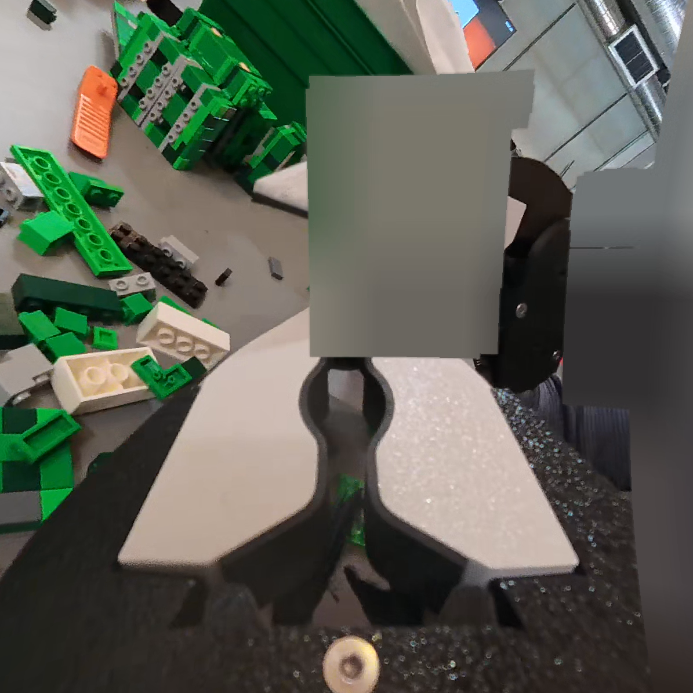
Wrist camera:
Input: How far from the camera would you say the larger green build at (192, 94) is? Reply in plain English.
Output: It's roughly 0.267 m from the lens.
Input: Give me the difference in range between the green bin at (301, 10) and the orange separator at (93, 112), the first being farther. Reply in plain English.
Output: Roughly 0.157 m.
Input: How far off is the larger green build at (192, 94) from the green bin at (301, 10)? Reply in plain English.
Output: The distance is about 0.200 m.
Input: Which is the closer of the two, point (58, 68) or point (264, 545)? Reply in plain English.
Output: point (264, 545)
